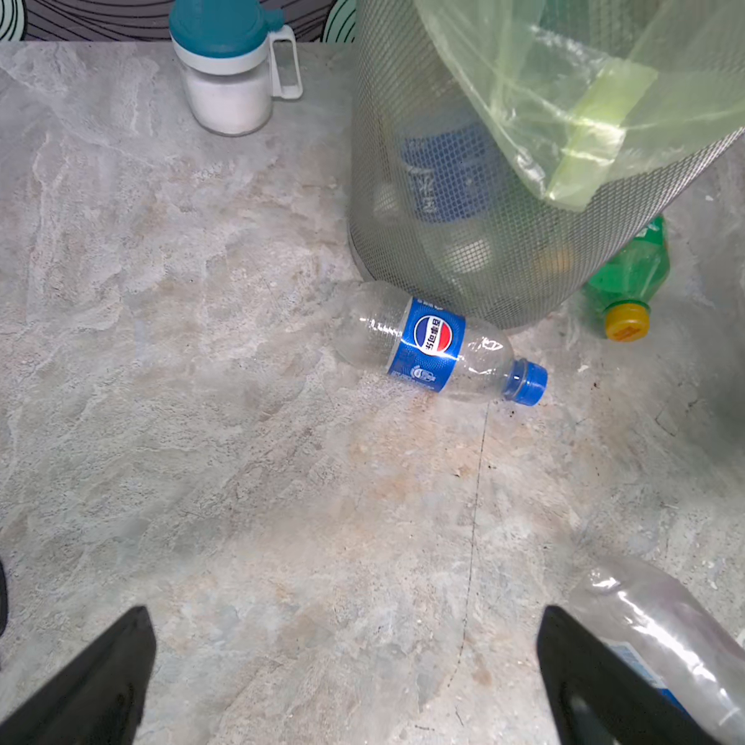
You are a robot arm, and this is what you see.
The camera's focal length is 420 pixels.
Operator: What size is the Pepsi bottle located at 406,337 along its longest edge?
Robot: 15.5 centimetres
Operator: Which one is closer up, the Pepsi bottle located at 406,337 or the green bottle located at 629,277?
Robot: the Pepsi bottle
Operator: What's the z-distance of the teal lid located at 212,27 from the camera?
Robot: 35.8 centimetres
